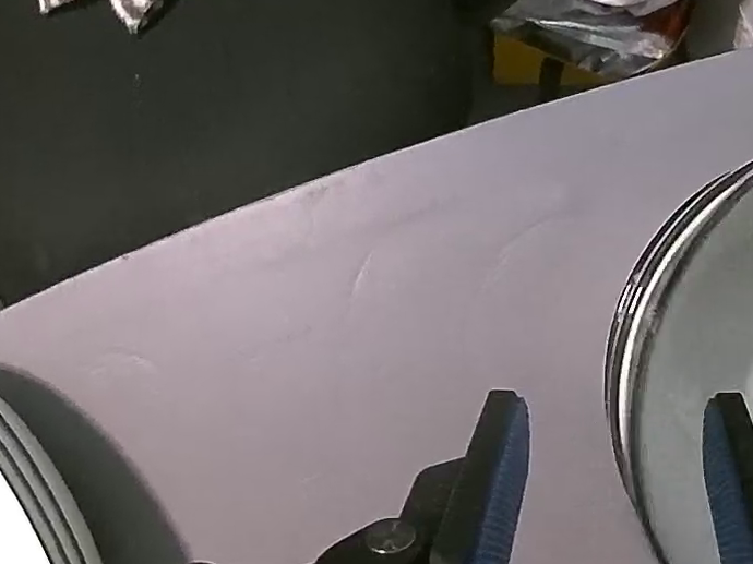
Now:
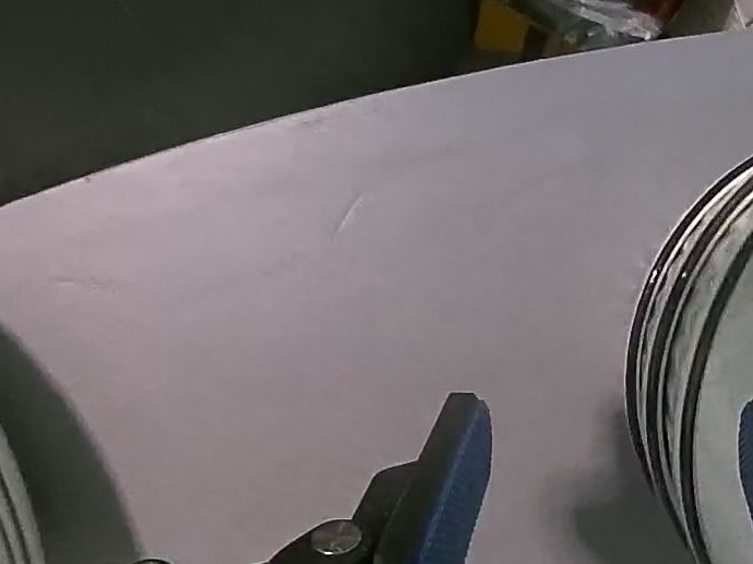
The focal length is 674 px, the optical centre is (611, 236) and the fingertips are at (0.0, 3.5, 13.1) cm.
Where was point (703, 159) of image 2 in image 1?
[677, 191]
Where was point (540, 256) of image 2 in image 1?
[533, 298]
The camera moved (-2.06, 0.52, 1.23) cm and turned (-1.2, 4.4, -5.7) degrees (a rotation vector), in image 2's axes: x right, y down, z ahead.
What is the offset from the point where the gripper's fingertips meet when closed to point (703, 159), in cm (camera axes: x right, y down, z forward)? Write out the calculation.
In image 1: (677, 191)
Lens distortion: small
Corrected for the turn = (677, 191) rotated by (1.2, -4.4, 5.7) degrees = (630, 181)
Parallax in x = 630 - 703 = -73 px
Pixels from centre = 630 - 611 = 19 px
Depth = (focal length × move right - pixels from centre × move ahead) / parallax = (674 × (-2.06) - 19 × 1.23) / (-73) = (-1388.44 - 23.37) / (-73) = -1411.81 / (-73) = 19.3 cm
Right of the camera = (x - centre x) × depth / focal length = (703 - 611) × 19.3 / 674 = 2.6 cm
Down from the camera = (y - centre y) × depth / focal length = (159 - 236) × 19.3 / 674 = -2.2 cm
Offset = (right, down, depth) - fingertips = (2.6, -2.2, 19.3) - (0.0, 3.5, 13.1) = (2.6, -5.7, 6.2) cm
Between the fingers? no
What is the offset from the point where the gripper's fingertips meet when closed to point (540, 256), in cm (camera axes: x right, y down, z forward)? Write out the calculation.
In image 1: (533, 298)
Lens distortion: small
Corrected for the turn = (533, 298) rotated by (1.2, -4.4, 5.7) degrees = (475, 274)
Parallax in x = 475 - 540 = -65 px
Pixels from centre = 475 - 611 = -136 px
Depth = (focal length × move right - pixels from centre × move ahead) / parallax = (674 × (-2.06) - (-136) × 1.23) / (-65) = (-1388.44 - (-167.28)) / (-65) = -1221.16 / (-65) = 18.8 cm
Right of the camera = (x - centre x) × depth / focal length = (540 - 611) × 18.8 / 674 = -2.0 cm
Down from the camera = (y - centre y) × depth / focal length = (256 - 236) × 18.8 / 674 = 0.6 cm
Offset = (right, down, depth) - fingertips = (-2.0, 0.6, 18.8) - (0.0, 3.5, 13.1) = (-2.0, -2.9, 5.7) cm
Between the fingers? no
